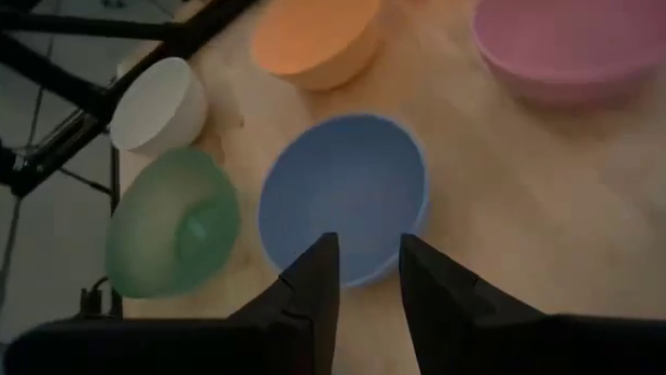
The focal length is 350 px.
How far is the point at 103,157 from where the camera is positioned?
0.627m

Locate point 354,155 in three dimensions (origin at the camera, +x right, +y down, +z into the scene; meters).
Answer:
(0.020, -0.030, 0.336)

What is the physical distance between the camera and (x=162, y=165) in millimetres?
421

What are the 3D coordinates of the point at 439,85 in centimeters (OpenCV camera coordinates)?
(10.8, -10.3, 35.5)

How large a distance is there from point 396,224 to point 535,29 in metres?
0.211

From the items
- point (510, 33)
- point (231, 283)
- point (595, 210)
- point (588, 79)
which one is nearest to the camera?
point (588, 79)

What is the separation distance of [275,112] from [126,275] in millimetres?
257

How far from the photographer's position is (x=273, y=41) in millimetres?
444

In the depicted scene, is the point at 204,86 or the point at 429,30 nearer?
the point at 429,30

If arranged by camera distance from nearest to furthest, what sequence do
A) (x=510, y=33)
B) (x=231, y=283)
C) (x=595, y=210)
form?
(x=595, y=210)
(x=510, y=33)
(x=231, y=283)

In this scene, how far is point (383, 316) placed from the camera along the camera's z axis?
0.288 meters

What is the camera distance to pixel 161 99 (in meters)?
0.518

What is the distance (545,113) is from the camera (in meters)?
0.295

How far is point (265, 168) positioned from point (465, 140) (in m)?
0.227

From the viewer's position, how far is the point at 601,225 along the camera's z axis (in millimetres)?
244

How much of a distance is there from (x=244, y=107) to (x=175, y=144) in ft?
0.346

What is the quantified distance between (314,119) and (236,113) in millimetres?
138

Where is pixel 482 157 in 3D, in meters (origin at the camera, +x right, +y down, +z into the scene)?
(0.130, -0.026, 0.304)

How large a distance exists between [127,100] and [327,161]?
1.210 feet

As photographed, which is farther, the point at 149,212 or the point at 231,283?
the point at 149,212

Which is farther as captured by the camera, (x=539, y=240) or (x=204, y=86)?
(x=204, y=86)

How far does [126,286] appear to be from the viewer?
0.370 metres

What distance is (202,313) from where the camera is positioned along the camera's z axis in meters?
0.377
